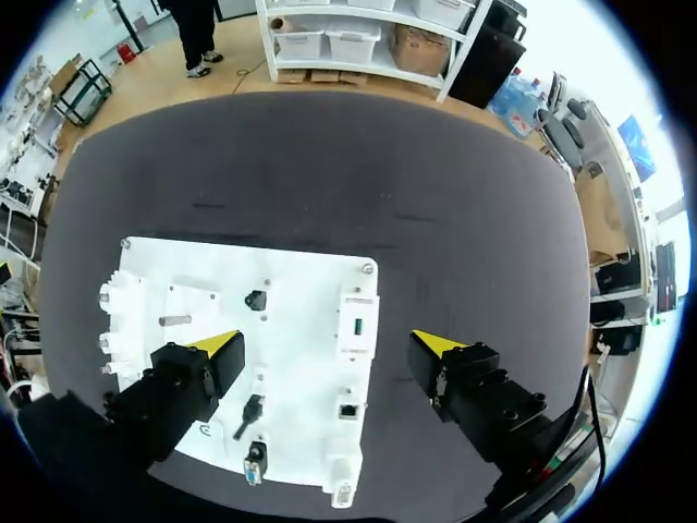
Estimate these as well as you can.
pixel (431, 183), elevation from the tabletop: 0.000 meters
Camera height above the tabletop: 0.207 meters
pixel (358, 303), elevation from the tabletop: 0.029 meters
